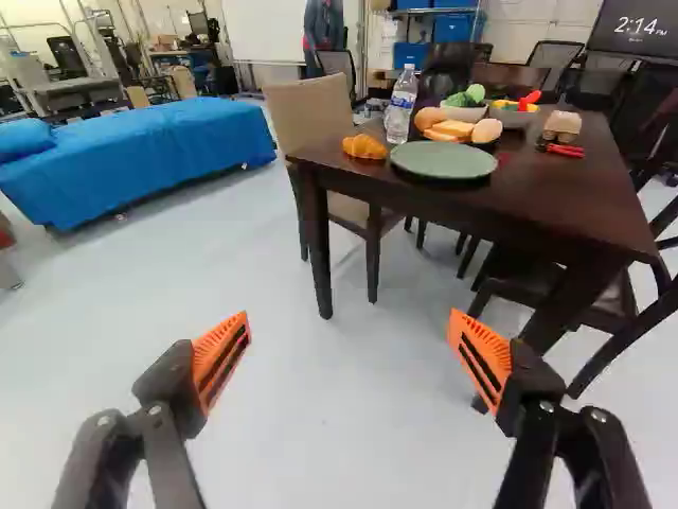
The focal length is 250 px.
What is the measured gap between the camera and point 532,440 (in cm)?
9.3

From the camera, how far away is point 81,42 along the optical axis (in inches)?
164.77

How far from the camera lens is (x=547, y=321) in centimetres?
59.5

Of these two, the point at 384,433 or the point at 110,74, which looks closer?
the point at 384,433

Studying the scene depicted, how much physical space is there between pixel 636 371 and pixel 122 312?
2.300 meters

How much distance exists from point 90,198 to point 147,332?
1.118m

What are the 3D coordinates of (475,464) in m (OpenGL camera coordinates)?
(0.399, -0.633, -0.792)

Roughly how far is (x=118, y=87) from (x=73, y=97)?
74.1cm

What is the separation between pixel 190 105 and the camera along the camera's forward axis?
84.18 inches

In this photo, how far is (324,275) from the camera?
105.0cm

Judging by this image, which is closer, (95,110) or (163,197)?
(163,197)

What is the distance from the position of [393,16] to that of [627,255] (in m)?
4.248

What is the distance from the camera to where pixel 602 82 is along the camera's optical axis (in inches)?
100.80

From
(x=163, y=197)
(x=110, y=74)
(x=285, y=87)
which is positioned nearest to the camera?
(x=285, y=87)

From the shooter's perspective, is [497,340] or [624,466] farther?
[497,340]

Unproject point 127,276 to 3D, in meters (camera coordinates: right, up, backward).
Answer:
(-1.242, -0.068, -1.420)

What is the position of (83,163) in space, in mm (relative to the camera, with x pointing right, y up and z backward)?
(-1579, 596, -1479)

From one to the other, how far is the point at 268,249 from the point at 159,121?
120.2 cm

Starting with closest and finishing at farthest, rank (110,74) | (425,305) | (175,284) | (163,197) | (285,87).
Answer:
1. (285,87)
2. (425,305)
3. (175,284)
4. (163,197)
5. (110,74)

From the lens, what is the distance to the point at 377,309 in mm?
1247

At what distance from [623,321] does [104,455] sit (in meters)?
1.006

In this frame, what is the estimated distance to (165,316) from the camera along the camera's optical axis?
122.2 cm

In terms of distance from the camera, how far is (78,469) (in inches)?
3.26
